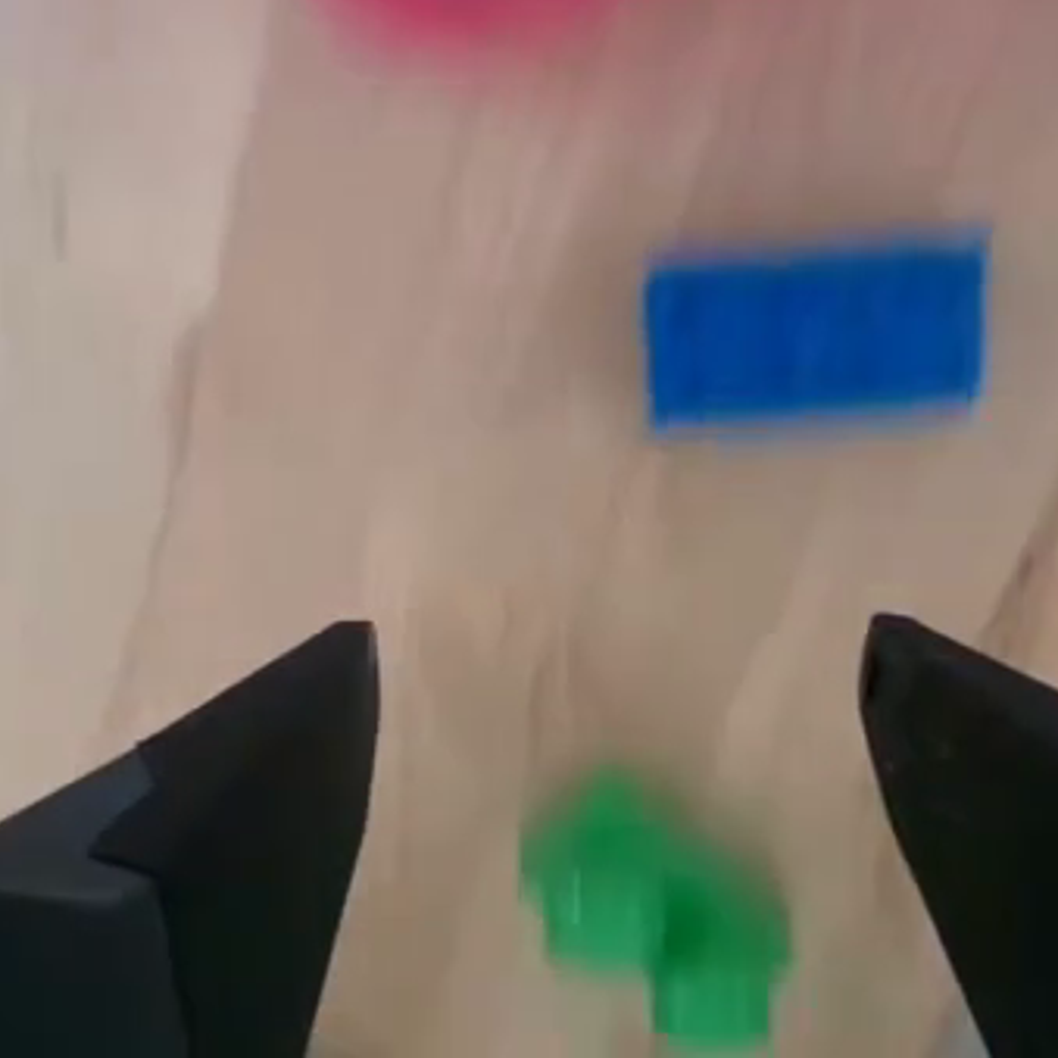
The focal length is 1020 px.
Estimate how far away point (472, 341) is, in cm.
22.0
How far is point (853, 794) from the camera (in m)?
0.240
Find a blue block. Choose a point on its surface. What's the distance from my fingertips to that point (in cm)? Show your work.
Where the fingertips would meet: pixel (620, 683), depth: about 11.0 cm
Blue block: pixel (806, 335), depth: about 19.6 cm
Forward = object depth - fingertip depth = 19.6 - 11.0 = 8.6 cm
Right of the fingertips: about 4.4 cm
Down from the fingertips: about -5.2 cm
Straight-line distance = sqrt(forward^2 + right^2 + down^2) = sqrt(8.6^2 + 4.4^2 + (-5.2)^2) = 11.0 cm
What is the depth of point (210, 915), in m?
0.066
